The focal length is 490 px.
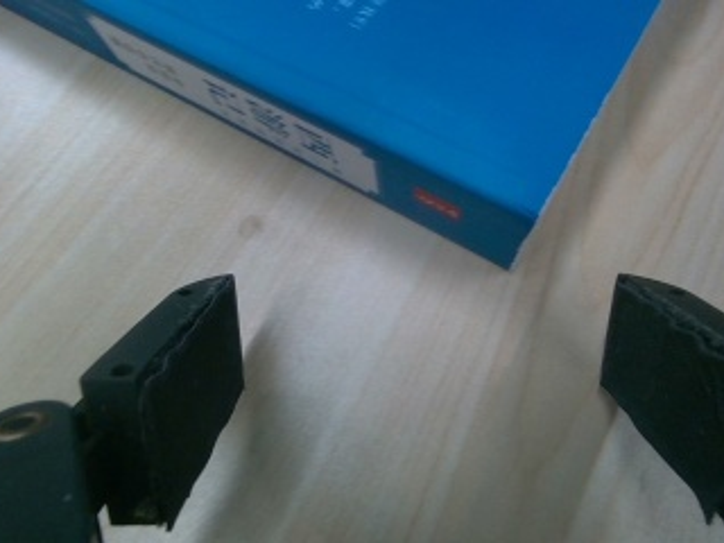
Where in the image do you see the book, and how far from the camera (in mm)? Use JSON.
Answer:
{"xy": [460, 102], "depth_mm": 99}

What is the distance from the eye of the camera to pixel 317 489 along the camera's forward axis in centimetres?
9.9

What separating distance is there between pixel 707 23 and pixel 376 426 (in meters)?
0.151

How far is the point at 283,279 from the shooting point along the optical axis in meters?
0.117

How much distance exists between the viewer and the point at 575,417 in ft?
0.333

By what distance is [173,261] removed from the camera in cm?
12.1

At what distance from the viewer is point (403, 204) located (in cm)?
11.5

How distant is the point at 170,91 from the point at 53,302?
64mm

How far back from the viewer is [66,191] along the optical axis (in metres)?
0.130

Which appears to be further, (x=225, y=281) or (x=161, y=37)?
(x=161, y=37)

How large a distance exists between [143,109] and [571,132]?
113 millimetres

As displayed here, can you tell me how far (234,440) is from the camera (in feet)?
0.340

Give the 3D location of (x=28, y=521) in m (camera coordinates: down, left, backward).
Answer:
(0.024, 0.032, -0.047)

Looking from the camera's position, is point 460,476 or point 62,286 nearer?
point 460,476

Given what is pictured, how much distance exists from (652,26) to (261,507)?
16.7 cm

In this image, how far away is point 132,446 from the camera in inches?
2.44

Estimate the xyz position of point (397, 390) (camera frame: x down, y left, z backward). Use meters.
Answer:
(0.026, -0.008, -0.106)
